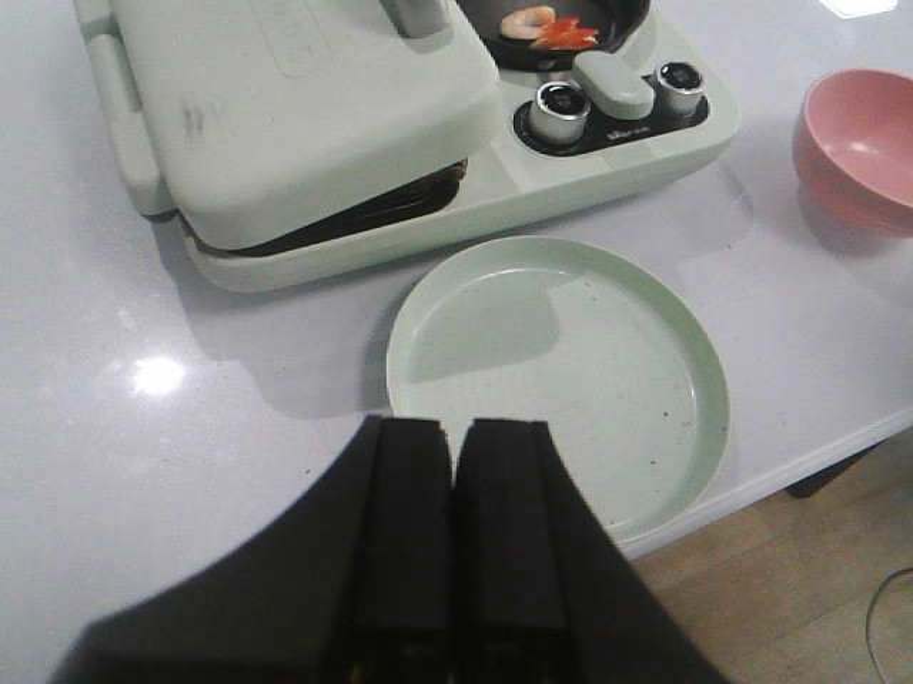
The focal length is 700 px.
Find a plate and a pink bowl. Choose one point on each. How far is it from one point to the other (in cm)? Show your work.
Plate: at (528, 328), depth ≈ 40.7 cm
Pink bowl: at (853, 127), depth ≈ 50.8 cm
Offset across the image ≈ 28.3 cm
Depth offset = 50.8 - 40.7 = 10.1 cm
Total distance = sqrt(offset across the image^2 + depth offset^2) = sqrt(28.3^2 + 10.1^2) = 30.0 cm
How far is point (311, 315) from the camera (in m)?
0.401
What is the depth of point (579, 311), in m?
0.419
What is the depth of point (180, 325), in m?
0.389
